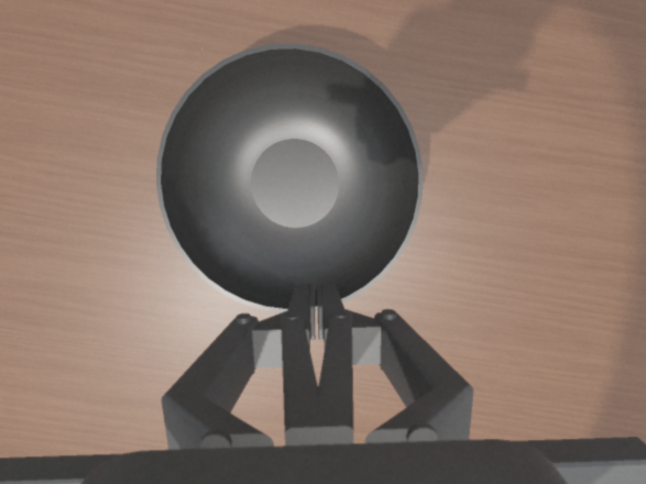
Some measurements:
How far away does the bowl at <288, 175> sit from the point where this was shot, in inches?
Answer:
11.0 inches
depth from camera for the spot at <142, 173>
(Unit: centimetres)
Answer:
28.2 centimetres
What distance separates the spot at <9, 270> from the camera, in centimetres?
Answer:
29.9 centimetres
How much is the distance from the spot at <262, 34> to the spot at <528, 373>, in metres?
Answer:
0.369 metres
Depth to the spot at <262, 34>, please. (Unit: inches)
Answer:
10.3 inches
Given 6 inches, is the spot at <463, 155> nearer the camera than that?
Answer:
nope
